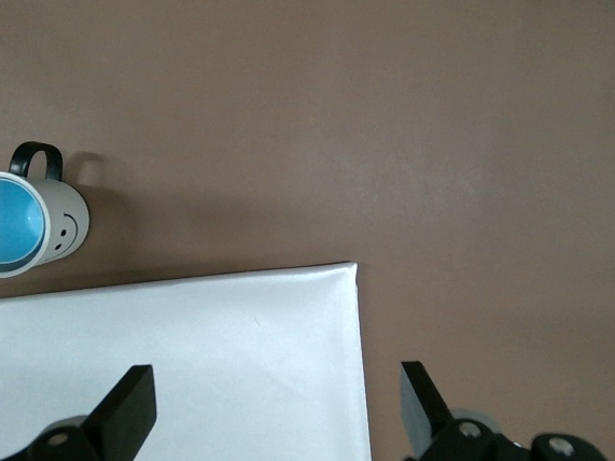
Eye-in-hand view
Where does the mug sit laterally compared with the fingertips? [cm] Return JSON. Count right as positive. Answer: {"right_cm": -26.9}
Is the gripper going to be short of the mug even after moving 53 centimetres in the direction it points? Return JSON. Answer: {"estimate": false}
